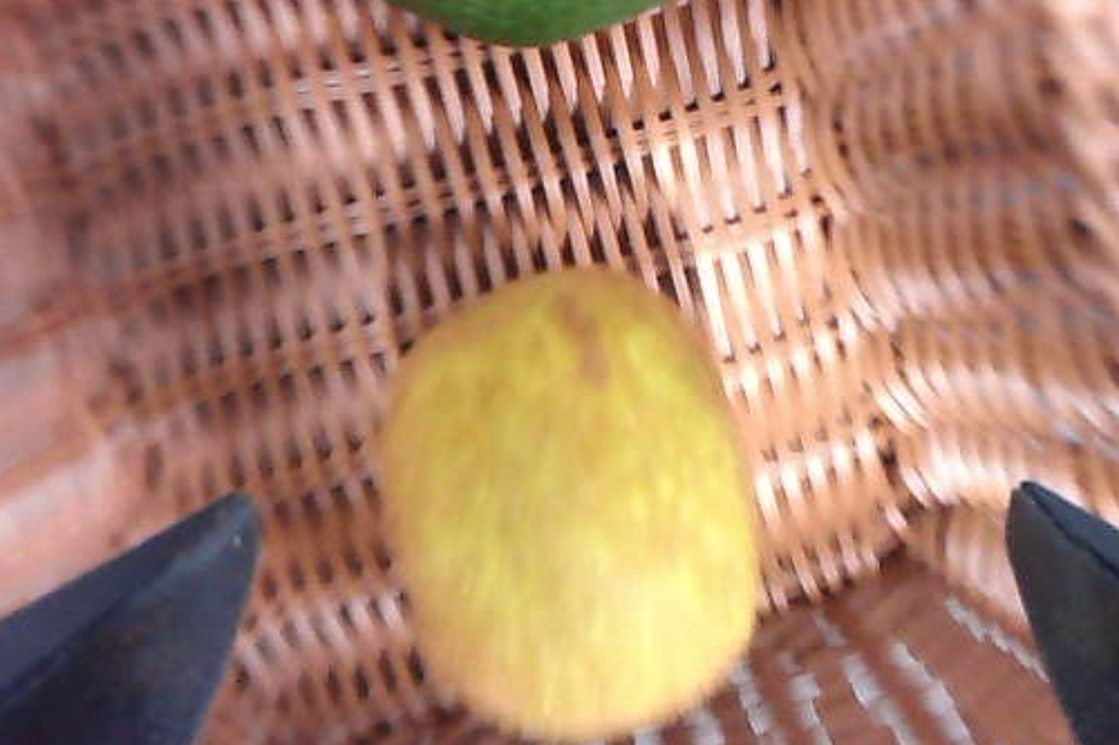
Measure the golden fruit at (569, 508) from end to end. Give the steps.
Actual size ≈ 6.9 cm
Edge pixels: (513, 282), (626, 733)
Size in pixels = √((626 - 513)² + (733 - 282)²) = 465 px
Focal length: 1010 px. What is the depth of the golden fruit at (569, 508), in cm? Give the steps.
Distance = focal length × actual size / size in pixels = 1010 × 6.9 / 465 = 15.0 cm
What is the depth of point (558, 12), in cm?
14.5
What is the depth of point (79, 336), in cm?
17.6
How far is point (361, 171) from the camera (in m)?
0.180
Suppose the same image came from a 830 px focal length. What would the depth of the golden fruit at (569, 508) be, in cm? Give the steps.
Distance = focal length × actual size / size in pixels = 830 × 6.9 / 465 = 12.3 cm
